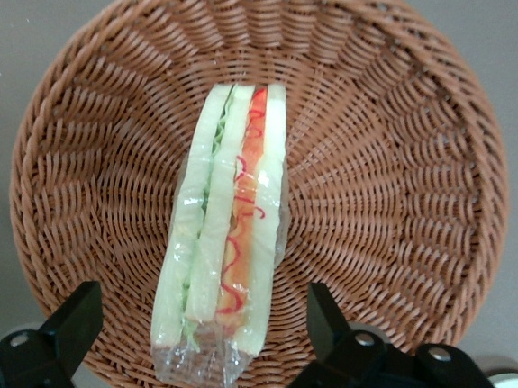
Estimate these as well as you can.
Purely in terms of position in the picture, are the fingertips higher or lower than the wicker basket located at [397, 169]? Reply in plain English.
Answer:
In the picture, the fingertips appear lower than the wicker basket located at [397, 169].
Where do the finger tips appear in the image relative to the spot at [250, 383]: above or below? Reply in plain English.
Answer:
In the image, the finger tips are above the spot at [250, 383].
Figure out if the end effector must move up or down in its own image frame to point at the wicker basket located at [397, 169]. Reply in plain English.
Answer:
Up, in its own frame.
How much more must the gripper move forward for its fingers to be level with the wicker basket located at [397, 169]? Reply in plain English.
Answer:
3.2 in.
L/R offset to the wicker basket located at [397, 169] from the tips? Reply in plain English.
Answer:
4.9 in right, roughly.
